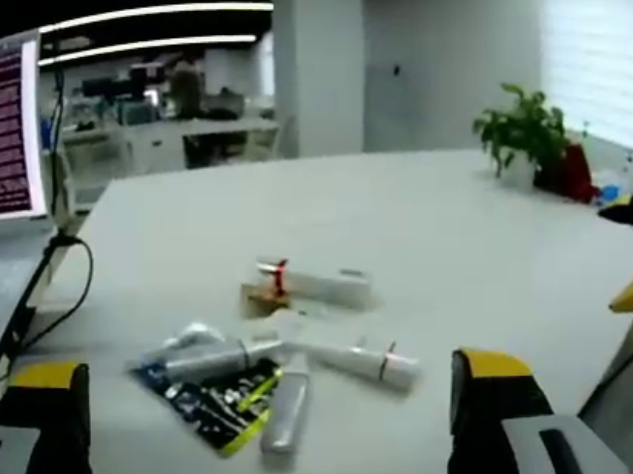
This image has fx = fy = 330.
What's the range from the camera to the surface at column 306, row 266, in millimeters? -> The camera is 454 millimeters from the surface at column 306, row 266.
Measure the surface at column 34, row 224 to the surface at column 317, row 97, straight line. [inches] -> I get 115.5 inches.
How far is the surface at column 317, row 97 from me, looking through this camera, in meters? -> 2.886 meters.
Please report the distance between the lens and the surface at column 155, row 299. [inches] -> Around 16.6 inches.
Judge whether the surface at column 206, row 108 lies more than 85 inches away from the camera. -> Yep
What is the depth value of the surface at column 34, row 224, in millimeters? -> Estimated at 281 millimeters.
